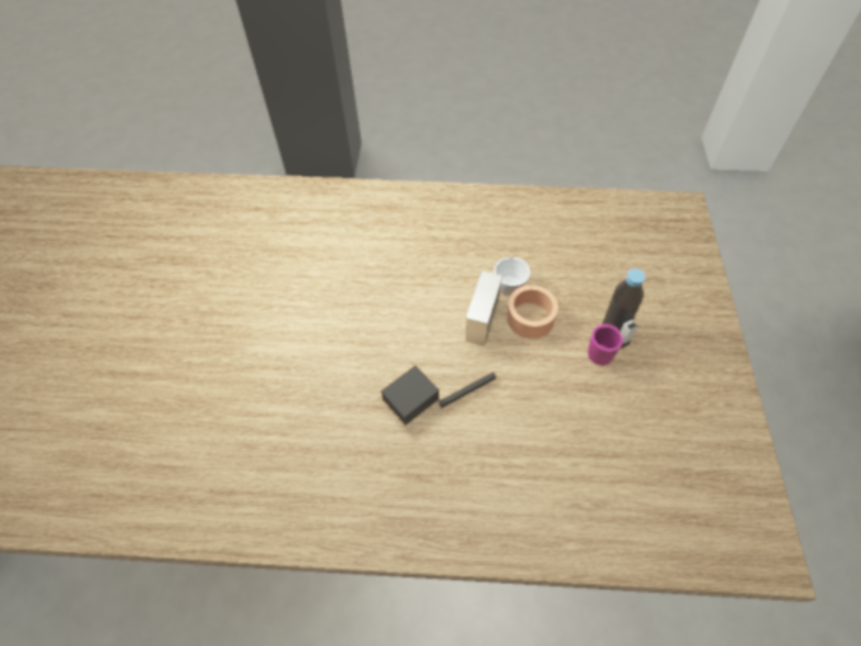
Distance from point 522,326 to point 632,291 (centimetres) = 21.3 cm
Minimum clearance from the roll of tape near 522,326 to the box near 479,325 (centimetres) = 2.3 cm
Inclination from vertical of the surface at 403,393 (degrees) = 90 degrees
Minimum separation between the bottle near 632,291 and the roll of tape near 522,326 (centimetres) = 9.3 cm
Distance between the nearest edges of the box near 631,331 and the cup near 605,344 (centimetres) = 1.4 cm
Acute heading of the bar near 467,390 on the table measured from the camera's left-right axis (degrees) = 30 degrees
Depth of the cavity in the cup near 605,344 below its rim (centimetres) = 6.0 cm
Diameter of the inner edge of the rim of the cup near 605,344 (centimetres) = 4.8 cm
